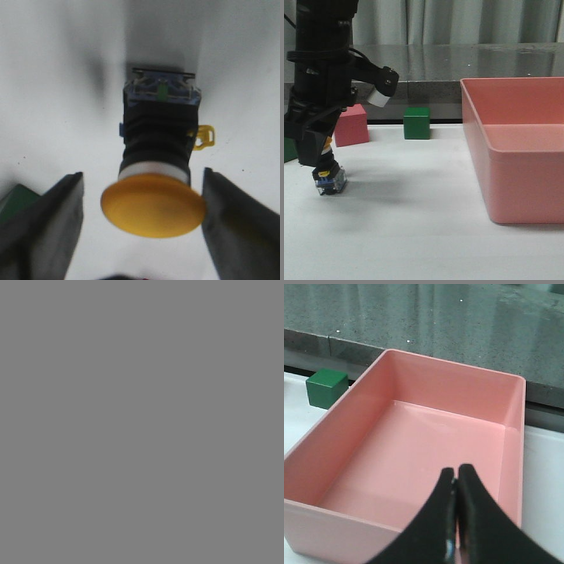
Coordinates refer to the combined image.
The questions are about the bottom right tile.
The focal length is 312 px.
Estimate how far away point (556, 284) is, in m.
1.063
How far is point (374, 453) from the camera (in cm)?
46.4
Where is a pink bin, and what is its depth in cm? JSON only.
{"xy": [445, 379], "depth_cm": 53.6}
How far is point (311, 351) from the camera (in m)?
0.572
